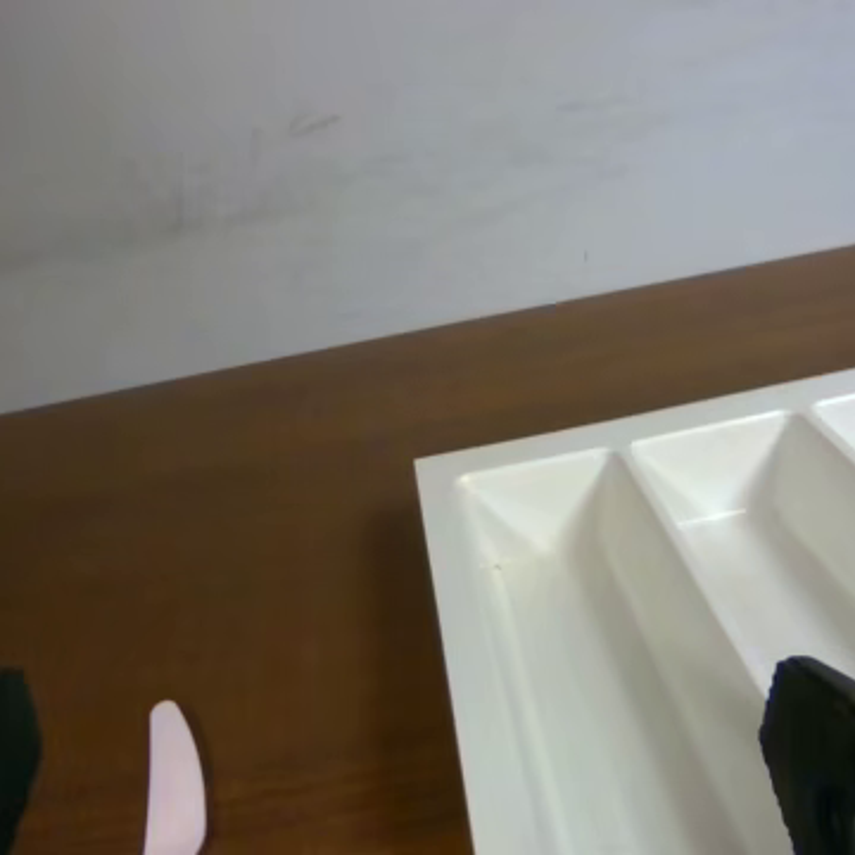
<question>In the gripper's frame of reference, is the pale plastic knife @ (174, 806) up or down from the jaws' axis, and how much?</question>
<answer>Go 17.7cm down.</answer>
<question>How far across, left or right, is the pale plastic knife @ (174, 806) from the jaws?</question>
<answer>Best guess: 8.5cm left.</answer>
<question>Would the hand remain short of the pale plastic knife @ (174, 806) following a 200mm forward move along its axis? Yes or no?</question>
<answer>No.</answer>
